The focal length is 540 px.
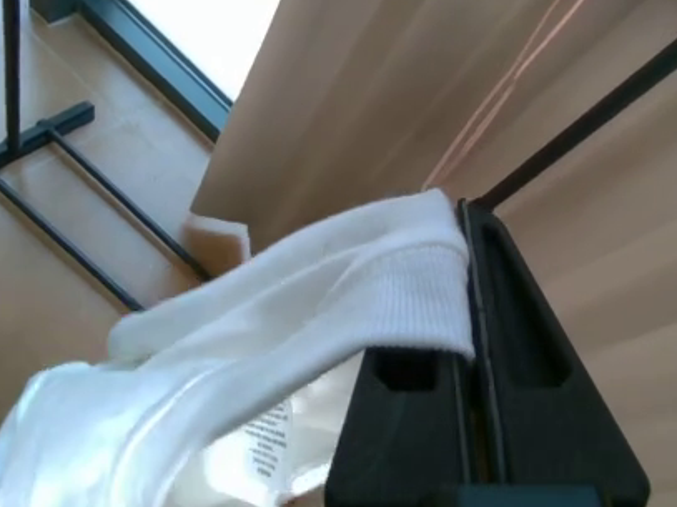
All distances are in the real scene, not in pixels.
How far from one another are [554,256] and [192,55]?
3.807 ft

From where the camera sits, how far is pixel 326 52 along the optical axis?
0.96 meters

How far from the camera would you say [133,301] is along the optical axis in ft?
4.14

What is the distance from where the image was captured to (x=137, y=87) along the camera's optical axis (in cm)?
147.0

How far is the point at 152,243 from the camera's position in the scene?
4.403 ft

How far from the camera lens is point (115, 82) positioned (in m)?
1.45

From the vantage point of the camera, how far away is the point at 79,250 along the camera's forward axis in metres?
1.27

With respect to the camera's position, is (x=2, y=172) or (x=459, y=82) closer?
(x=459, y=82)

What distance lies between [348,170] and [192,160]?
505 mm

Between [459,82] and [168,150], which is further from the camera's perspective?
[168,150]

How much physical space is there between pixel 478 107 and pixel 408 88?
13.5cm

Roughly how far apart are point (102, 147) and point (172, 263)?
0.34 m

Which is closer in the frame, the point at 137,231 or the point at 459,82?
the point at 459,82

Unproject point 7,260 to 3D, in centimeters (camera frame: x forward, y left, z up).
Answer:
(121.5, 68.9, -1.3)

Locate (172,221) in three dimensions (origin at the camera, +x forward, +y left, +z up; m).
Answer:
(1.377, 0.402, 0.078)

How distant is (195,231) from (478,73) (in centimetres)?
84.4

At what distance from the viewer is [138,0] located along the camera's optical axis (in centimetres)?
154.3

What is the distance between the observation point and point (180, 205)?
1.40 meters

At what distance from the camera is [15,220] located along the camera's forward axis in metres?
1.25

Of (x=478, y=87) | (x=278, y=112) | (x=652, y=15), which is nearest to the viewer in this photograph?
(x=652, y=15)

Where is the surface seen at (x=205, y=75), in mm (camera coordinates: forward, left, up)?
(1557, 369, 501)

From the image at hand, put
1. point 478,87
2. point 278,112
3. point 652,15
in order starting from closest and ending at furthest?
point 652,15, point 478,87, point 278,112

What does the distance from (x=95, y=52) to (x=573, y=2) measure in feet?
4.11
